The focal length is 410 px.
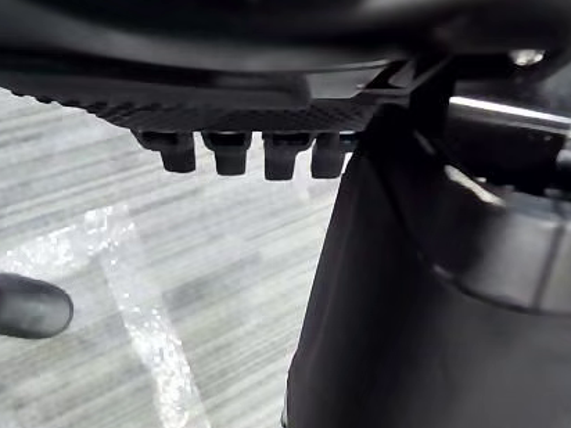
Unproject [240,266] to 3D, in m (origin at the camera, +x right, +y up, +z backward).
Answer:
(-0.069, -0.080, -0.617)

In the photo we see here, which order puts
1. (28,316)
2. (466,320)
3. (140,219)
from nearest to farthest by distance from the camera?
(466,320), (28,316), (140,219)

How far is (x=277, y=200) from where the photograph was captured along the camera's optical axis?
2.120ft

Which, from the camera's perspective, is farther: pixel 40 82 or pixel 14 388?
pixel 14 388

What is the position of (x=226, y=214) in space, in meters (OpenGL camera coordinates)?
(-0.089, -0.001, -0.610)

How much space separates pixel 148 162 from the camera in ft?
1.86

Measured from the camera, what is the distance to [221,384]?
0.60m

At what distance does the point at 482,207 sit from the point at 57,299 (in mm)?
519

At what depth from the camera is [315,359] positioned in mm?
65

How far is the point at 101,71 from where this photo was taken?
2.22 inches

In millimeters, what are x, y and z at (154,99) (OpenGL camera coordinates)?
(-22, 19, -67)

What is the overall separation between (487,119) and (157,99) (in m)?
0.05

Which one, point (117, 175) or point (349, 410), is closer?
point (349, 410)

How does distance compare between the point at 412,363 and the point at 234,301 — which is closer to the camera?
the point at 412,363

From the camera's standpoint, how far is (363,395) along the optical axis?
0.06 meters

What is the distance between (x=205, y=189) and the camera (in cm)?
59.7

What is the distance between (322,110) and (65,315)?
50.4 centimetres

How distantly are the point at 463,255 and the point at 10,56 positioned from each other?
0.204ft

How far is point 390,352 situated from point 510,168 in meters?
0.03

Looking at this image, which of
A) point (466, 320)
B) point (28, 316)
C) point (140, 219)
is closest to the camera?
point (466, 320)

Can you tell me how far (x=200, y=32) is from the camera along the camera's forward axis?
5.0 centimetres

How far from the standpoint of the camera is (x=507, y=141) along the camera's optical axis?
5.5 centimetres

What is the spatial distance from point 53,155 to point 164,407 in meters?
0.37
